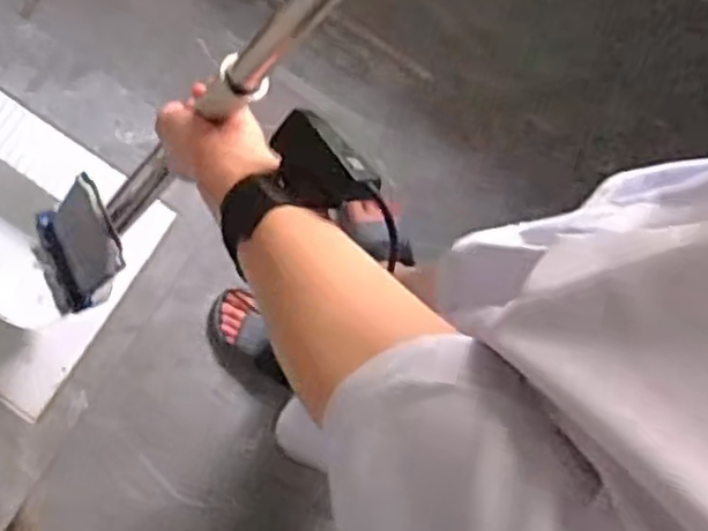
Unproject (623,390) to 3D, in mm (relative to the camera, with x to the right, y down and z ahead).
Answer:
(73, 33, 256)

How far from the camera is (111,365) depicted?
1.262 metres

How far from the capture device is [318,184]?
46.9cm

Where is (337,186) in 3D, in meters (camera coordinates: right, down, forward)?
(-0.013, -0.049, 0.466)

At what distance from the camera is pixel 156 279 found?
1.264 metres

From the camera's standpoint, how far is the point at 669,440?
23.3cm

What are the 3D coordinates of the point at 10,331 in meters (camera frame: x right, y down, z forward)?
(-0.559, 0.112, 1.192)

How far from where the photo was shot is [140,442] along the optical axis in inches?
51.51

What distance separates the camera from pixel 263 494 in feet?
4.507

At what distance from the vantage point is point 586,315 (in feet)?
0.962

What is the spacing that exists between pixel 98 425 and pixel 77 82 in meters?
0.581

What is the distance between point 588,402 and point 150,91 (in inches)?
46.78

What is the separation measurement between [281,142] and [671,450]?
0.314 meters

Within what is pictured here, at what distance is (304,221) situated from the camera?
46.0cm

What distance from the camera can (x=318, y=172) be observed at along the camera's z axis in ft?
1.539
